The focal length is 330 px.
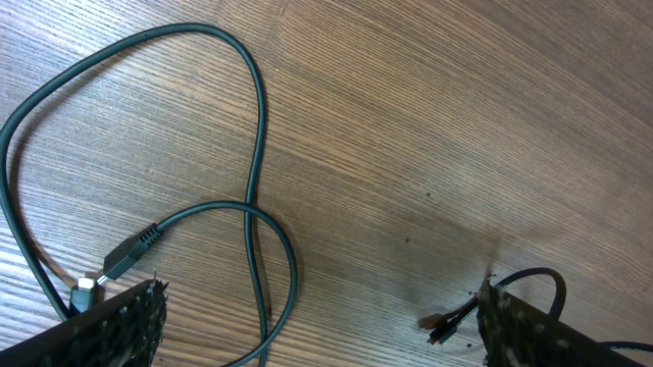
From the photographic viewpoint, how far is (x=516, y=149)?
281 mm

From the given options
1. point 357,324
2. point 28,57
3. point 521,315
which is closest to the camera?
point 521,315

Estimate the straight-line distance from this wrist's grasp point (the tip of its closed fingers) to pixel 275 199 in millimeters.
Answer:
158

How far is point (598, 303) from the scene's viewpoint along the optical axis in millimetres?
333

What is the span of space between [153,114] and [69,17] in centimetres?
7.2

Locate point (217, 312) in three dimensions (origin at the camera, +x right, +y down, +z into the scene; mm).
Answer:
(-84, 99, 254)

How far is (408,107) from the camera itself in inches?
10.06

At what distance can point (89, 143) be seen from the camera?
215 millimetres

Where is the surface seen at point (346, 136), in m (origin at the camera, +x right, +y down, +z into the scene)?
(0.014, -0.036, 0.249)

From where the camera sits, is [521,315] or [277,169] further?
[277,169]

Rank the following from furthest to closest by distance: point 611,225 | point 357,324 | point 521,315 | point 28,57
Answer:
point 611,225
point 357,324
point 28,57
point 521,315

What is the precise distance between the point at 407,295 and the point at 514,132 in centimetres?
16.6

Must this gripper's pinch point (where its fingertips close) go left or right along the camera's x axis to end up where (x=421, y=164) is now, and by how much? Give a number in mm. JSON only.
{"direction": "right", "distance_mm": 77}

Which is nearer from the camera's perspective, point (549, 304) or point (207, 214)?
point (207, 214)

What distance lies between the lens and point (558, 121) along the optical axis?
0.285 meters

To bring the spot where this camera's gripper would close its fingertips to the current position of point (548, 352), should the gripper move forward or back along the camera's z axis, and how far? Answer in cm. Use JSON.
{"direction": "back", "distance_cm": 2.7}

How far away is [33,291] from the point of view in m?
0.225

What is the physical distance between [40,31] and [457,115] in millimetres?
289

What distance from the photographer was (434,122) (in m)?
0.262

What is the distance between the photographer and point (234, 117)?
0.758 ft

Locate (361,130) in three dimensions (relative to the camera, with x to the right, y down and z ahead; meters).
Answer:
(0.026, -0.041, 0.251)

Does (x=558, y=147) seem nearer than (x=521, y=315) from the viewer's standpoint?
No

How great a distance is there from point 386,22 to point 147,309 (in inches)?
9.22

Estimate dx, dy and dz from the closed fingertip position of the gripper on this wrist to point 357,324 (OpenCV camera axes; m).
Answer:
(0.027, 0.086, 0.186)

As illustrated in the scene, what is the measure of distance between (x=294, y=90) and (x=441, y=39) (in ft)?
0.393

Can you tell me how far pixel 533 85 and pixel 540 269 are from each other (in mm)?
170

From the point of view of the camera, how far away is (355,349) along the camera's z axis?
0.285m
